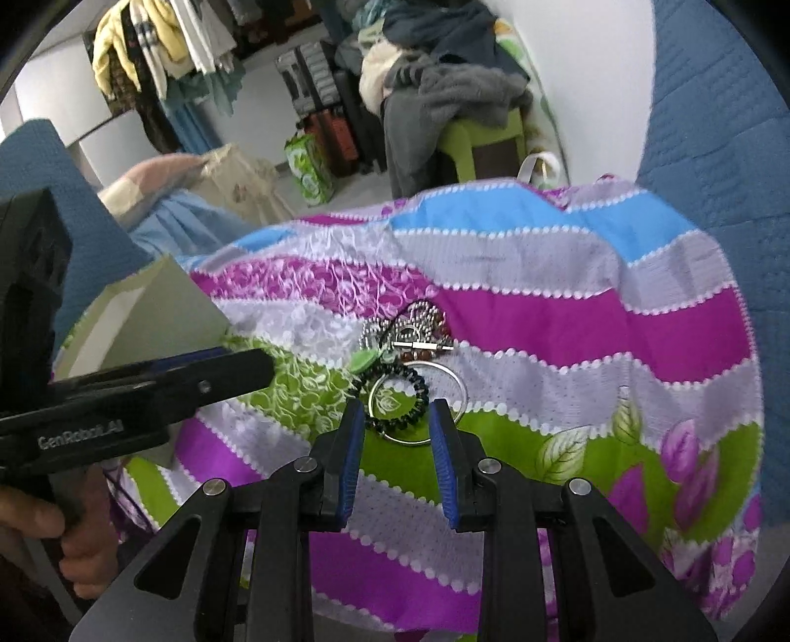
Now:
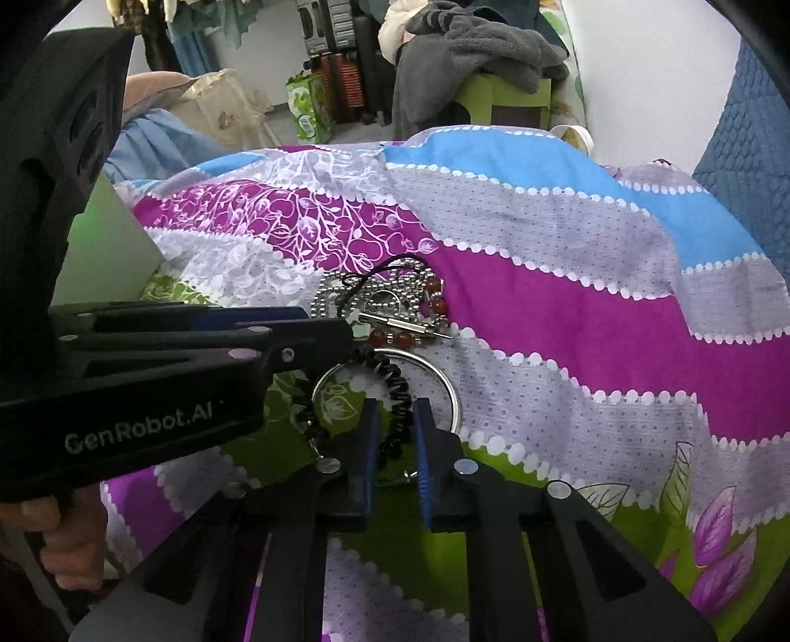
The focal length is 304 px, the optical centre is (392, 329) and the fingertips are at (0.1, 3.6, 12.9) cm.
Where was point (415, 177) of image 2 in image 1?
[416, 240]
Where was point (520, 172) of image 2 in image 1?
[490, 222]
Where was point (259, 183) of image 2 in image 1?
[300, 257]
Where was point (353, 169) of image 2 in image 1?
[370, 240]
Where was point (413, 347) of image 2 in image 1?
[431, 358]
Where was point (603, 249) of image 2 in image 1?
[556, 267]
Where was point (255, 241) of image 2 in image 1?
[310, 303]
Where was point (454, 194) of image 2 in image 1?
[445, 248]
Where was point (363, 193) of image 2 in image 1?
[381, 259]
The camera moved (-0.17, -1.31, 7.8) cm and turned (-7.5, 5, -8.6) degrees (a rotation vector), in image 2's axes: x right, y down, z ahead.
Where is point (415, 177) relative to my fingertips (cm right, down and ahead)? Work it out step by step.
In image 1: (416, 240)
Lens distortion: too large to triangulate
Estimated depth ≈ 19.2 cm
Right of the camera ≈ 1.6 cm
Down from the camera ≈ -10.6 cm
From the fingertips = (right, down, depth) − fingertips = (1.6, -10.6, 19.2) − (0.1, 3.6, 12.9) = (1.5, -14.2, 6.3) cm
Between the fingers? no
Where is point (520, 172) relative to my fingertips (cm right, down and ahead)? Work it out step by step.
In image 1: (490, 222)
Lens distortion: too large to triangulate
Estimated depth ≈ 17.3 cm
Right of the camera ≈ 8.6 cm
Down from the camera ≈ -10.6 cm
From the fingertips = (right, down, depth) − fingertips = (8.6, -10.6, 17.3) − (0.1, 3.6, 12.9) = (8.5, -14.2, 4.4) cm
Between the fingers? no
